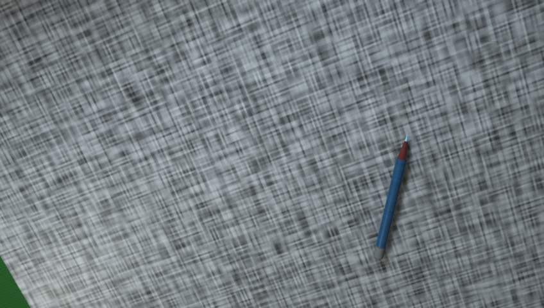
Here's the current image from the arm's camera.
<question>distance the pen at x=391, y=201 and the surface at x=454, y=35
Answer in a sentence.</question>
<answer>I get 15.0 cm.</answer>
<question>distance from camera to the pen at x=391, y=201? Tell me briefly.</question>
<answer>Depth: 39.4 cm.</answer>
<question>Range to the surface at x=349, y=266? Tell me briefly.</question>
<answer>Approximately 42.2 cm.</answer>
<question>Is the surface at x=249, y=173 out past 90 cm from the camera? (yes/no)</question>
<answer>no</answer>
<question>Distance of the surface at x=365, y=268 from the lens? Answer in a sentence.</question>
<answer>The depth is 42.2 cm.</answer>
